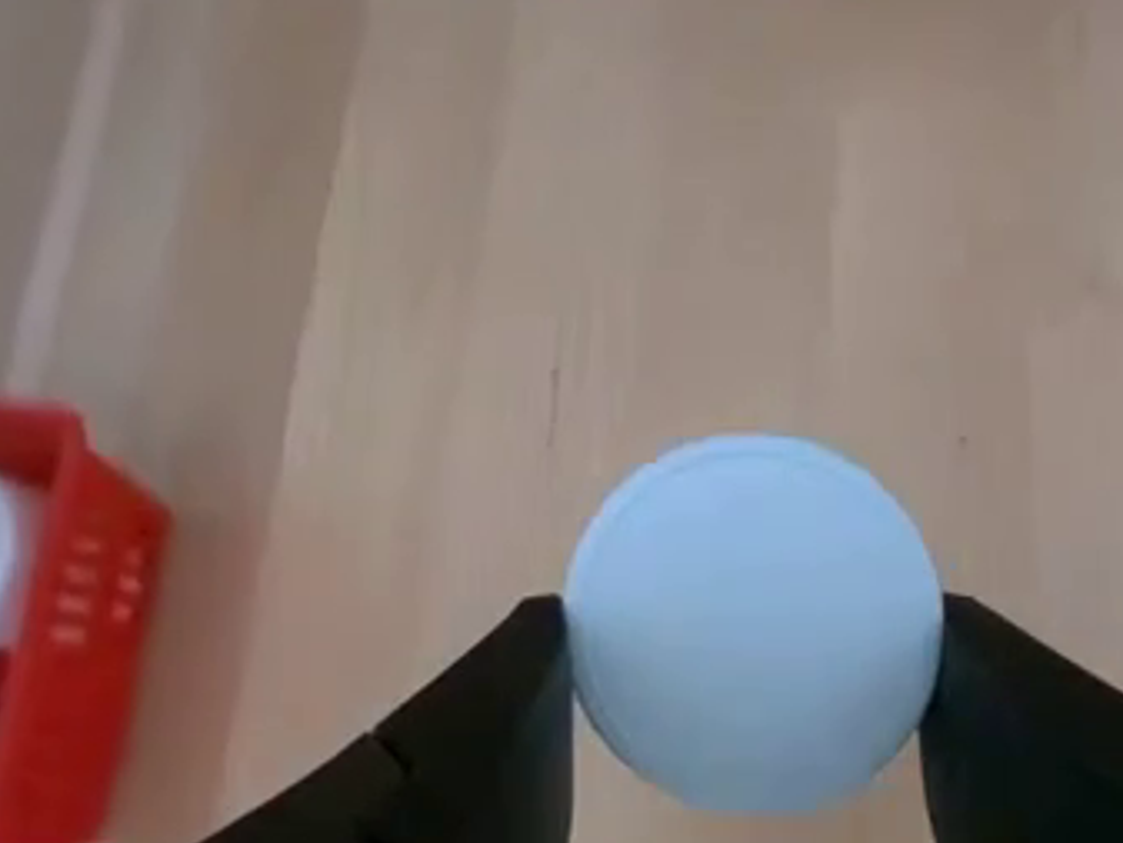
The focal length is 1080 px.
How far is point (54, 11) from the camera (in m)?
0.339
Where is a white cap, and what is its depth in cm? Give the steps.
Location: (754, 594)
Endpoints: (571, 624), (941, 624)
Size in the image = 941 - 571 = 370 px
Actual size ≈ 3.3 cm
Distance from the camera = focal length × actual size / size in the image = 1080 × 3.3 / 370 = 9.6 cm
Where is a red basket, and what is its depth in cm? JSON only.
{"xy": [21, 804], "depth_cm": 23.6}
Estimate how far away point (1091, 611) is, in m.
0.237
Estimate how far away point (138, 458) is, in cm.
29.6
